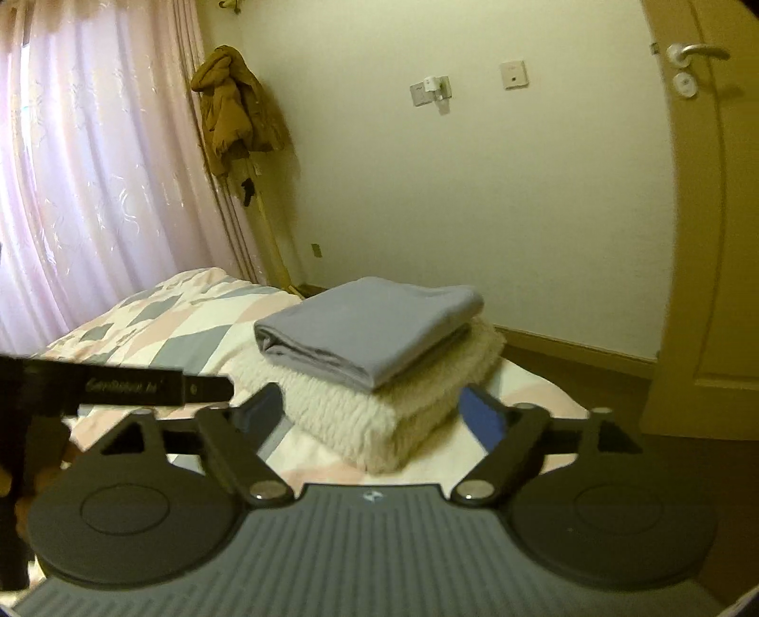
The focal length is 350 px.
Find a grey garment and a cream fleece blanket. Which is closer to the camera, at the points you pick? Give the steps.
Grey garment: pixel (354, 335), depth ≈ 31.3 cm
Cream fleece blanket: pixel (375, 431), depth ≈ 27.6 cm
Comparison: 27.6 < 31.3
Answer: cream fleece blanket
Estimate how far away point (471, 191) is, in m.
1.244
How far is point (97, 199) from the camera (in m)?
1.358
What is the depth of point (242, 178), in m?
1.823
